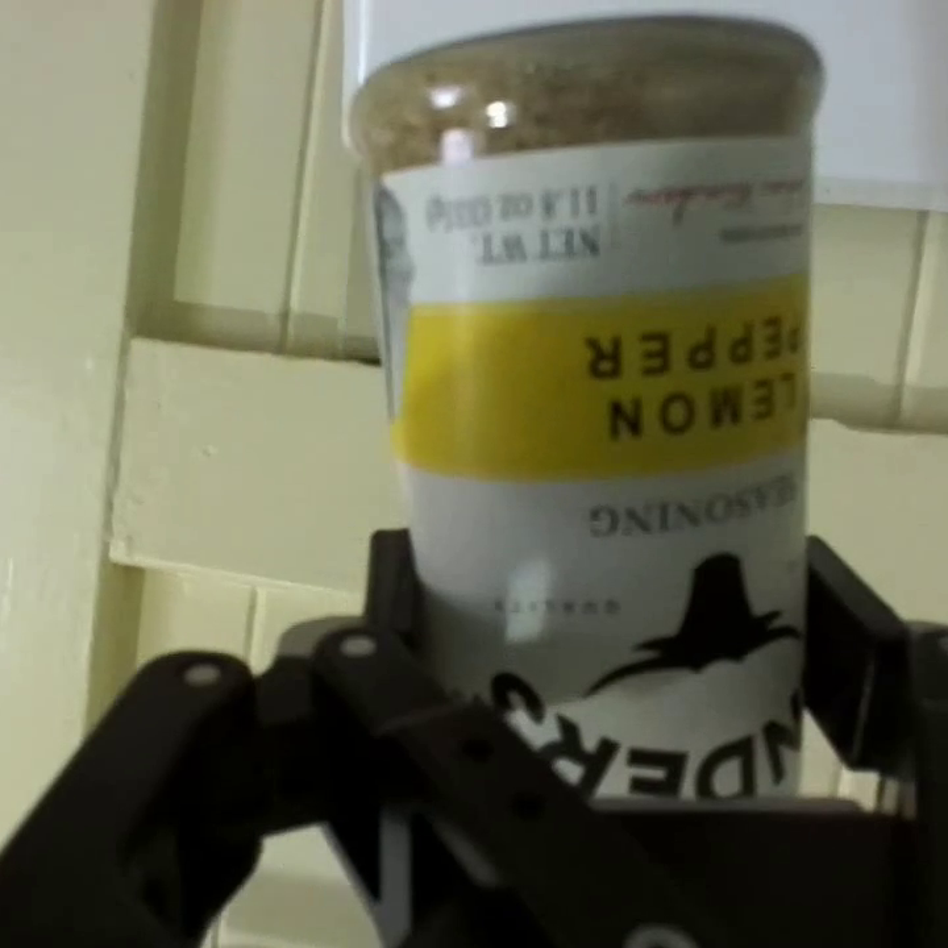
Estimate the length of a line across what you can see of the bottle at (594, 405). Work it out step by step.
Actual size ≈ 6.0 cm
Edges: (387, 399), (808, 412)
Apparent size = sqrt((808 - 387)^2 + (412 - 399)^2) = 421 px
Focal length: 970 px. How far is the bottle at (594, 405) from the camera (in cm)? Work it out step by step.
Distance from the camera = focal length * actual size / apparent size = 970 * 6.0 / 421 = 13.8 cm
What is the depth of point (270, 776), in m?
0.116
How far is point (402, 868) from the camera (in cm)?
10.4
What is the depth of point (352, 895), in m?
0.432
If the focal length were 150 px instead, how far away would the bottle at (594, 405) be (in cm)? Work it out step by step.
Distance from the camera = focal length * actual size / apparent size = 150 * 6.0 / 421 = 2.1 cm
